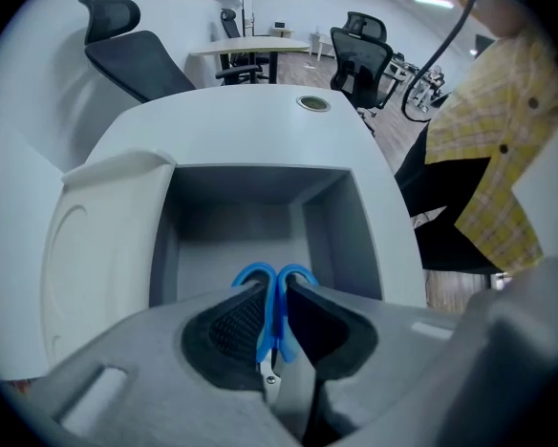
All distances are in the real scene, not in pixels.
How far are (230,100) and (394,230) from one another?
13.29 inches

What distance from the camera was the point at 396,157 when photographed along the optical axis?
3.999 feet

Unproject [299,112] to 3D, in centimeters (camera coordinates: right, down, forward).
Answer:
(3.6, -19.0, 20.6)

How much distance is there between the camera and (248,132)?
0.181 metres

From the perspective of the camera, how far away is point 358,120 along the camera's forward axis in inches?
8.46

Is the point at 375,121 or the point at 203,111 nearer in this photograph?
the point at 203,111

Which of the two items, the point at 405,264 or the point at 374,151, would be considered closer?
the point at 405,264

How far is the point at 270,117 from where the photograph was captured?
0.195 m

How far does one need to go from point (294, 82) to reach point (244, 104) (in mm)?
2413

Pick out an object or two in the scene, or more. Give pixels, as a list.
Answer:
- blue-handled scissors (269,282)
- box floor (228,244)

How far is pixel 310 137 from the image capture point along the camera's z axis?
18.6cm

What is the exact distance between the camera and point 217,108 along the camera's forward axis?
0.200m

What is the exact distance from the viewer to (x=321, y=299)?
0.076 metres

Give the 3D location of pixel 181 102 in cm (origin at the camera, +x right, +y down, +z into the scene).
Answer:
(-20.6, -25.2, 20.8)

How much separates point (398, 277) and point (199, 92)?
0.481 m

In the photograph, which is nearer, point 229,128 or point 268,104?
point 229,128

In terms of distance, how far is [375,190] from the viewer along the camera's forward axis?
0.164 m

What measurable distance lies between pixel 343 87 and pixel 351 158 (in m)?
1.422
